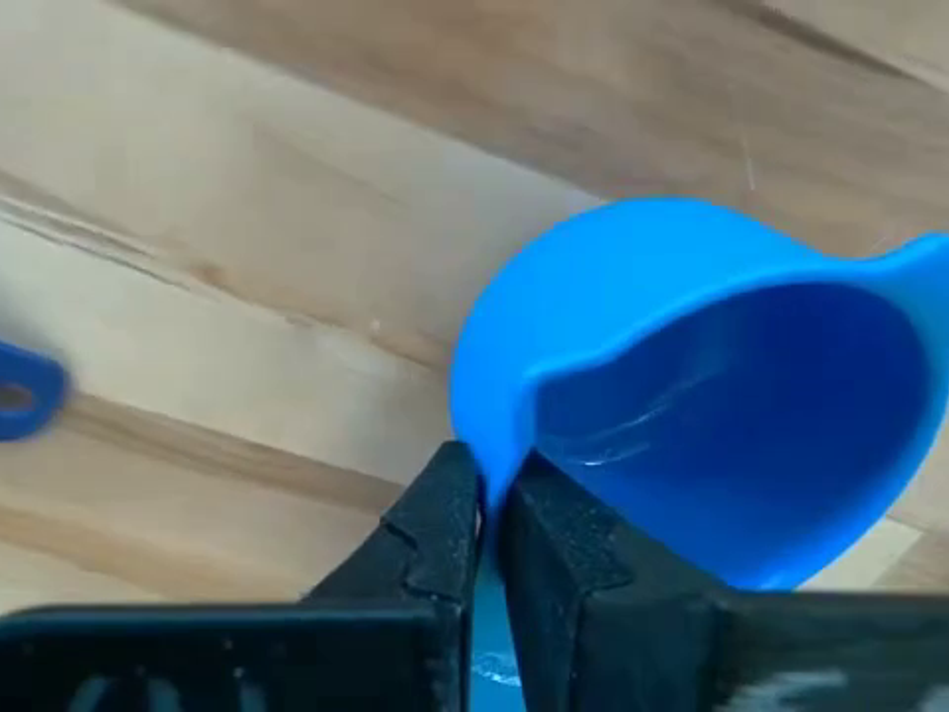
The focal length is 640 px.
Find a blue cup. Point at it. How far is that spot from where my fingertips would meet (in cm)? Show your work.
Where the fingertips would meet: at (485, 467), depth: about 10.9 cm
Blue cup: at (712, 362), depth: about 14.2 cm
Forward = object depth - fingertip depth = 14.2 - 10.9 = 3.3 cm
Right of the fingertips: about 5.4 cm
Down from the fingertips: about -1.7 cm
Distance = sqrt(forward^2 + right^2 + down^2) = sqrt(3.3^2 + 5.4^2 + (-1.7)^2) = 6.6 cm
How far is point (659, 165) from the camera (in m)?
0.137
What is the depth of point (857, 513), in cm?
11.6
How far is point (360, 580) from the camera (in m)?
0.061
